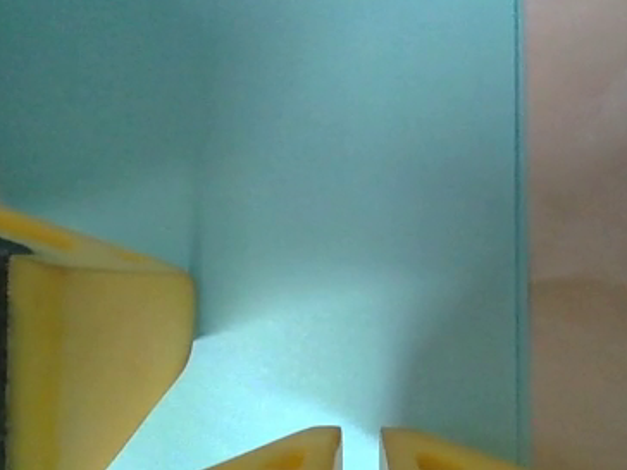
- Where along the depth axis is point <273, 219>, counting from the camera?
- about 10.3 centimeters
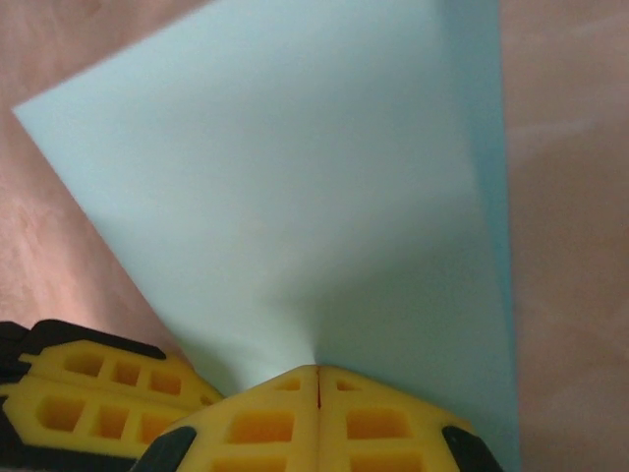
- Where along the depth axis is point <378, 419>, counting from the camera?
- about 7.2 centimeters
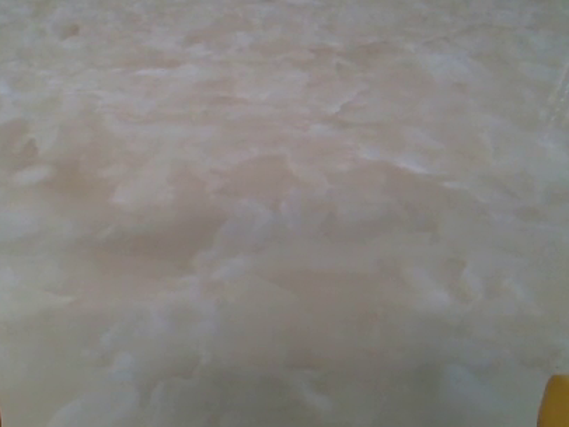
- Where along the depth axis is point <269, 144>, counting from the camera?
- about 26.7 centimeters
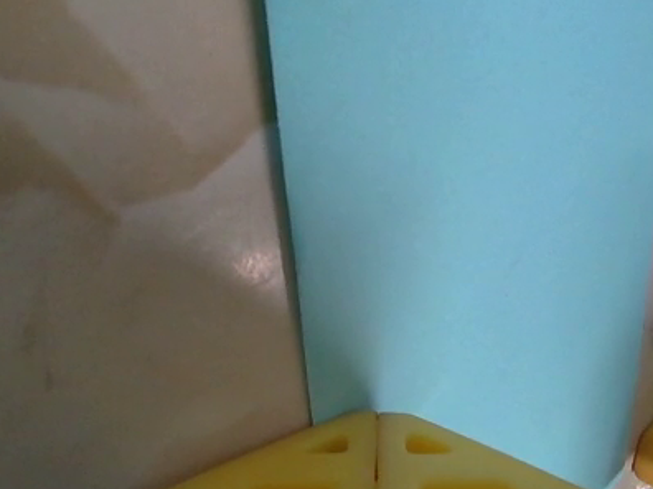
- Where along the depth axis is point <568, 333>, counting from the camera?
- about 12.9 centimeters
